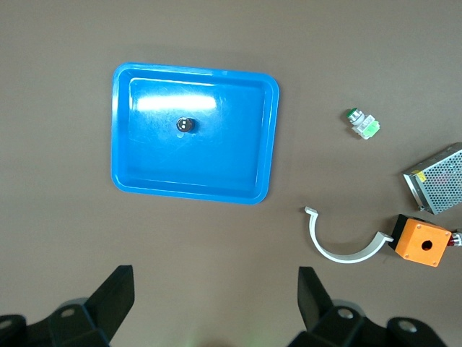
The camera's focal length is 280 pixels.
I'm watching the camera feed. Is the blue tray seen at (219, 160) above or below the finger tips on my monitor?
In the picture, the blue tray seen at (219, 160) is above the finger tips.
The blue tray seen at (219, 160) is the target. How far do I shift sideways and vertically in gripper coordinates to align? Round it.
Go 0.02 m to the left and 0.06 m up.
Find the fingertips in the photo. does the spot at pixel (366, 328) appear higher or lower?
In the photo, the spot at pixel (366, 328) appears lower than the fingertips.
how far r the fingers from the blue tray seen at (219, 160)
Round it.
Estimated at 0.45 m.
